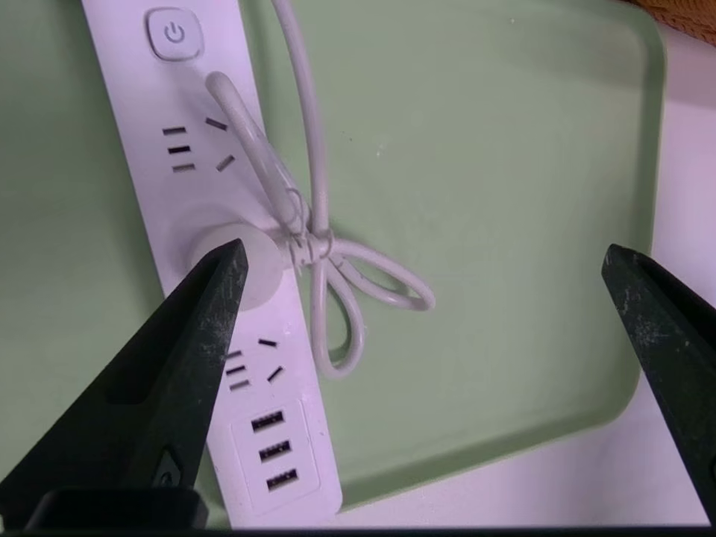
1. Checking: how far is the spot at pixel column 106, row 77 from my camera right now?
17.0 centimeters
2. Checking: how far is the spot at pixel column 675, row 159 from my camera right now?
32.7 centimeters
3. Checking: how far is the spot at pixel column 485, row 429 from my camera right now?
28.6 centimeters
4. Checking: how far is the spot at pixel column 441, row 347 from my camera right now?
26.4 centimeters
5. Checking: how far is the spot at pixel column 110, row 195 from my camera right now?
19.0 centimeters
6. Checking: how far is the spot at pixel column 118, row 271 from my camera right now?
19.5 centimeters
